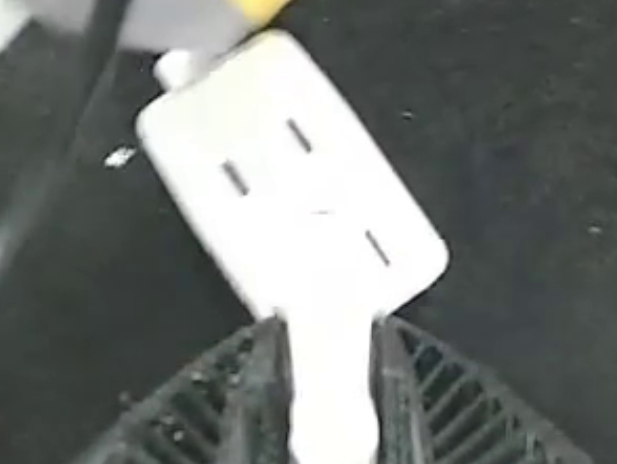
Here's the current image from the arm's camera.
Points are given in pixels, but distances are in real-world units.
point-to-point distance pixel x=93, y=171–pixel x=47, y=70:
1.9 cm
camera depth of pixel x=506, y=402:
11.1 cm
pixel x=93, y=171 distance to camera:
16.8 cm
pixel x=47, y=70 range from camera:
16.7 cm
